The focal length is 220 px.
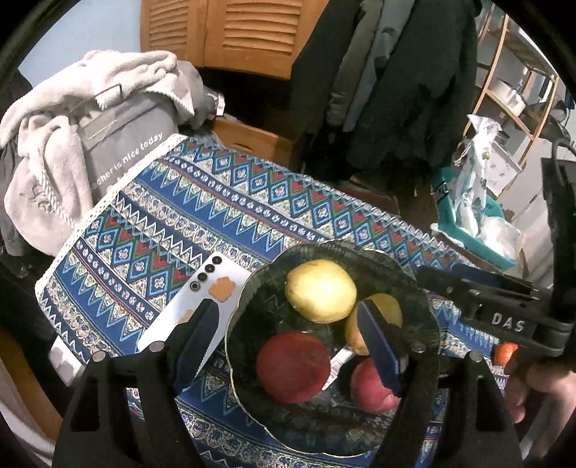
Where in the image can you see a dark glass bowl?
[248, 306]

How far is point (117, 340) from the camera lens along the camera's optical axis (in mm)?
181

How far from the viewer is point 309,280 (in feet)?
0.727

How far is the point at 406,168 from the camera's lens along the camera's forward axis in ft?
1.798

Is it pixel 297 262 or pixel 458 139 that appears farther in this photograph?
pixel 458 139

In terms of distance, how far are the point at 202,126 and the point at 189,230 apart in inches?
23.88

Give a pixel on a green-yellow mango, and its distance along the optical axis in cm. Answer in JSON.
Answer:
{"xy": [387, 308], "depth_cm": 21.5}

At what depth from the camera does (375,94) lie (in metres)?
0.367

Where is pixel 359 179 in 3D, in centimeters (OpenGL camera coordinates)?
(27.7, 24.3, -78.9)

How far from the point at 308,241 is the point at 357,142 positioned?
0.990 ft

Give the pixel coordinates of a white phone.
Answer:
[188, 311]

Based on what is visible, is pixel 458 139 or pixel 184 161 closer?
pixel 184 161

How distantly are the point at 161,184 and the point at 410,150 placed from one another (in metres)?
0.594

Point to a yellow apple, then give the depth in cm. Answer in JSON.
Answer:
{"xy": [320, 290], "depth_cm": 21.8}

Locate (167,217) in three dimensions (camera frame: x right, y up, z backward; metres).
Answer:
(-0.172, 0.037, -0.285)

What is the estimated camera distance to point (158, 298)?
0.230 metres

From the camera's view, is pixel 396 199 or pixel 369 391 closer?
pixel 369 391

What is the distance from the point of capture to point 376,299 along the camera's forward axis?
0.221m

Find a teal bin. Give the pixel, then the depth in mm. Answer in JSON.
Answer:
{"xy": [475, 223], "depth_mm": 459}

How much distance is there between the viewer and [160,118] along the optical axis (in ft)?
1.064

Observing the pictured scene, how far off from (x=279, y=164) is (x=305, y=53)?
0.418m

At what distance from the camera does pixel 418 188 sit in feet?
1.981
